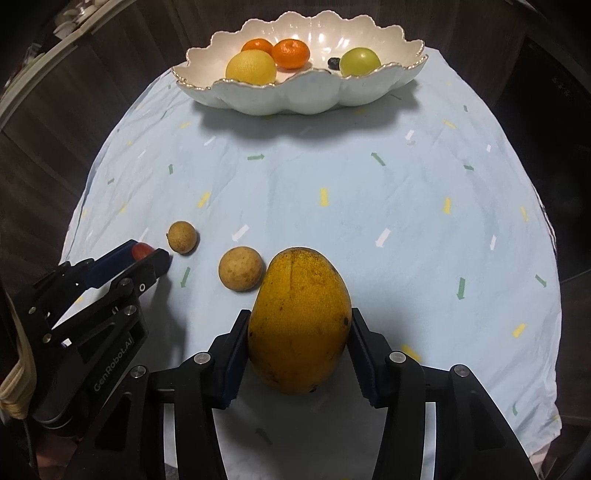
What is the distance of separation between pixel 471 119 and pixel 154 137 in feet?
1.213

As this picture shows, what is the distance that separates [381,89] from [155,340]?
0.256 m

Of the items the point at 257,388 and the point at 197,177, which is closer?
the point at 257,388

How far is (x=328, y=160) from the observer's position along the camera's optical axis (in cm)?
16.8

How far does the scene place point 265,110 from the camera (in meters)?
0.162

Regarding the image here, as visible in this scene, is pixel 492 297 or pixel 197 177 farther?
pixel 197 177

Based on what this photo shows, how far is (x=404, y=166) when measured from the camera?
0.522 ft

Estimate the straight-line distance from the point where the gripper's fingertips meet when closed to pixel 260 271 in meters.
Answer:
0.036

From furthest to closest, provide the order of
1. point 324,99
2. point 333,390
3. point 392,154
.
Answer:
1. point 392,154
2. point 324,99
3. point 333,390

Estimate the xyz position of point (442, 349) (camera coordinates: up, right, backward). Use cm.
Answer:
(-5.9, 8.8, -11.2)

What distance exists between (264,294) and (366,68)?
0.223m

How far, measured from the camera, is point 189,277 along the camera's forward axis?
0.145 metres

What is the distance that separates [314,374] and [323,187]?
0.124 metres

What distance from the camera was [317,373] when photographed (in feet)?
0.289

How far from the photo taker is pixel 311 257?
0.364 feet

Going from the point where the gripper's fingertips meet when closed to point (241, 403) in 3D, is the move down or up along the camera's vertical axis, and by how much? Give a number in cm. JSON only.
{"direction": "down", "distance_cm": 5.3}

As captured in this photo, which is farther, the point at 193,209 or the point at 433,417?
the point at 193,209

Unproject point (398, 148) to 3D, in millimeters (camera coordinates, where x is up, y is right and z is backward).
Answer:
(90, 85, -166)

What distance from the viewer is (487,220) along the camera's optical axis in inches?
5.28

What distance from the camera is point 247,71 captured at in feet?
0.532

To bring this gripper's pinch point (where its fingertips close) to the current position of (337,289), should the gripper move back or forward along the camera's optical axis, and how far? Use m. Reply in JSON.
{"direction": "back", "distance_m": 0.027}

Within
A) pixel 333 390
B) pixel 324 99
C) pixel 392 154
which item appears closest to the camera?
pixel 333 390

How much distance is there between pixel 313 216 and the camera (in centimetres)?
15.2

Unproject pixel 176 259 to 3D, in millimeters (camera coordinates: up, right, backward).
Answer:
(-3, -90, -151)

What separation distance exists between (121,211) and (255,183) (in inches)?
5.69

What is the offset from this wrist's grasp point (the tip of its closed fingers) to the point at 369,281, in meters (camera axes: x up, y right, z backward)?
(0.020, 0.042, -0.004)

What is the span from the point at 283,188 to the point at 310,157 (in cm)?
3.6
